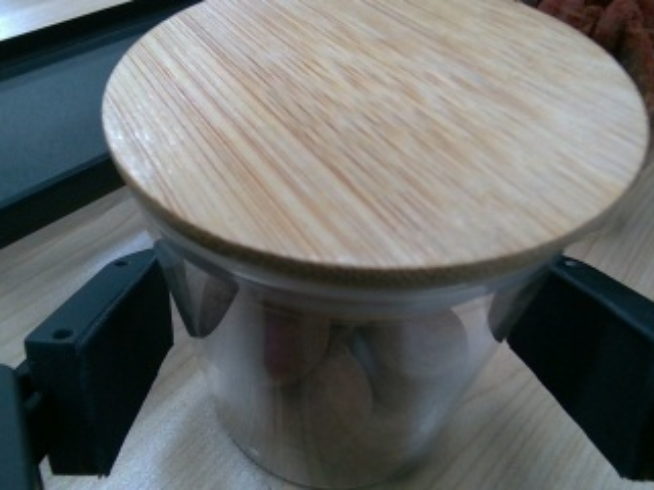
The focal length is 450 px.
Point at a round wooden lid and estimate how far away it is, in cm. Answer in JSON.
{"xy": [385, 141], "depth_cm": 6.3}
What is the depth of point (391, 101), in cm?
6.9
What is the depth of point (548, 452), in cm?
14.7
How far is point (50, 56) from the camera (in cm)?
32.7
